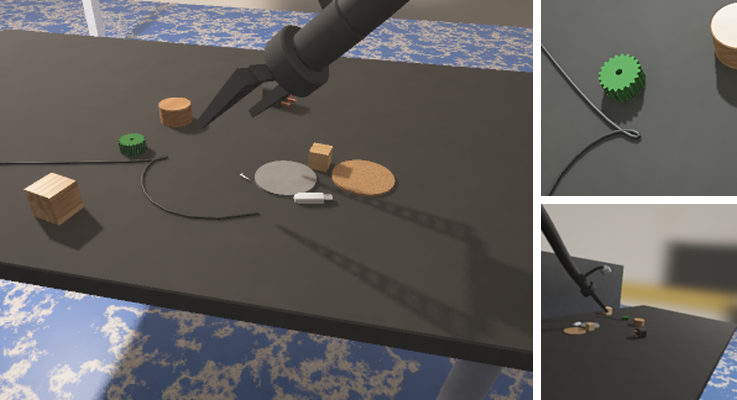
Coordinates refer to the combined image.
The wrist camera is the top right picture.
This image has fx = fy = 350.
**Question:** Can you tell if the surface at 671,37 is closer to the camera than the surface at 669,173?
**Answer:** no

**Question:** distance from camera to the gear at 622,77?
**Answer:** 0.313 meters

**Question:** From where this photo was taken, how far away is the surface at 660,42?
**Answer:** 0.347 meters

